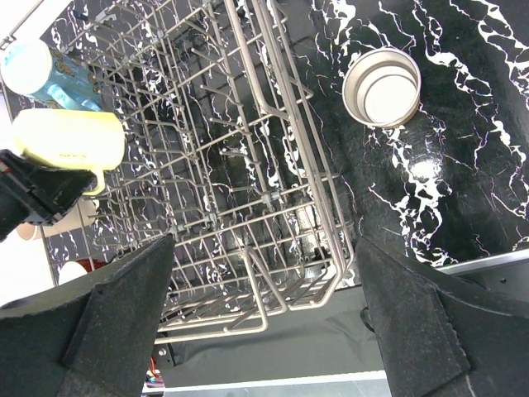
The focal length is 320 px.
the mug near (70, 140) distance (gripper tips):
14 inches
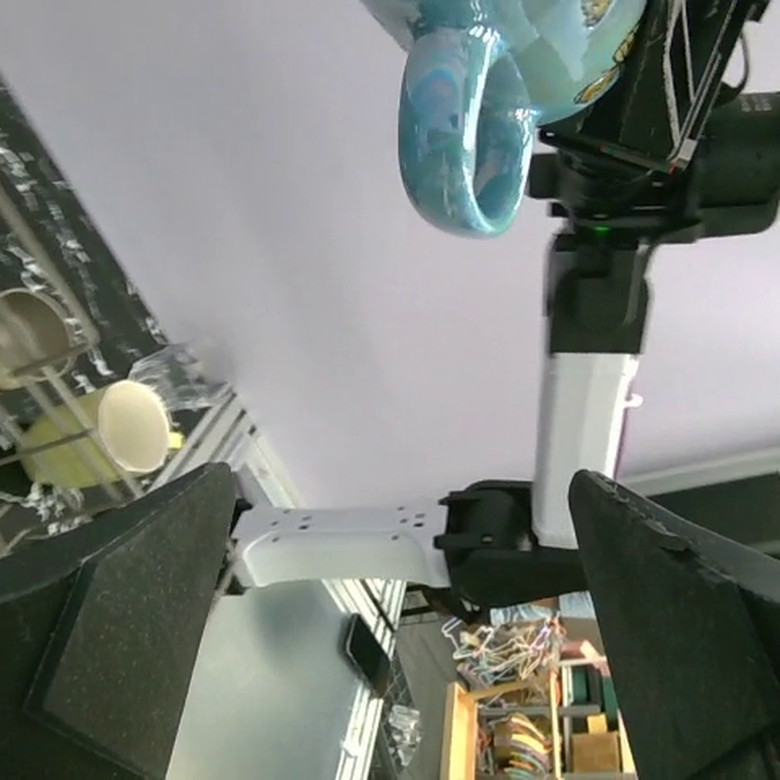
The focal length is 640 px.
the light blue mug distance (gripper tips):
4 inches
